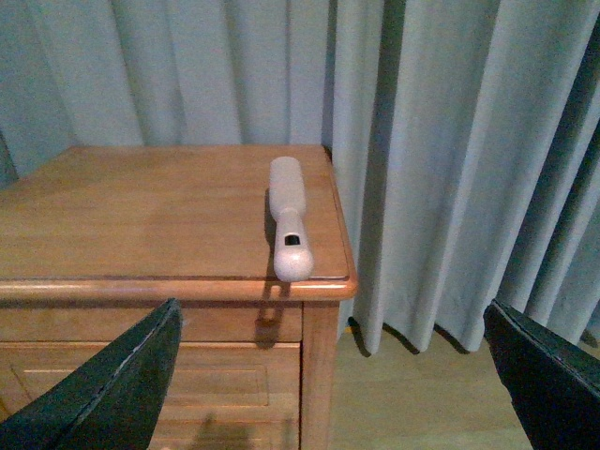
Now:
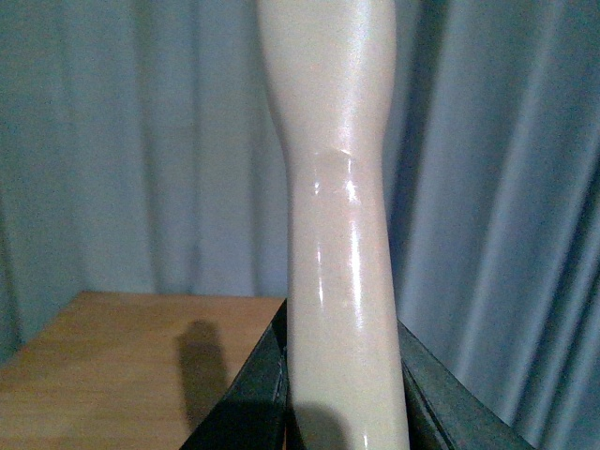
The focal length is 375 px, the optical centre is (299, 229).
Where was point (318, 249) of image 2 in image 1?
moved
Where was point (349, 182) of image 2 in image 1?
moved
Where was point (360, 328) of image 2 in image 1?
moved
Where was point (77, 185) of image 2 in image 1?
[168, 15]
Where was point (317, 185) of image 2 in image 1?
moved
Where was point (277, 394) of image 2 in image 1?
on the gripper
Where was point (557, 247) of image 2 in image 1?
out of view
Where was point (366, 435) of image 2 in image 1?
moved
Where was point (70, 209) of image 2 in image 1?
[164, 45]
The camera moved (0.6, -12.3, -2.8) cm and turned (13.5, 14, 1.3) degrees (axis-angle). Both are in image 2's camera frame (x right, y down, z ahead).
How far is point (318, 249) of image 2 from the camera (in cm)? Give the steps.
Match in image 1: it moved, so can't triangulate
Depth ≈ 7.9 cm
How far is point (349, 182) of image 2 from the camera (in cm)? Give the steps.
Match in image 1: it moved, so can't triangulate
Depth ≈ 8.3 cm
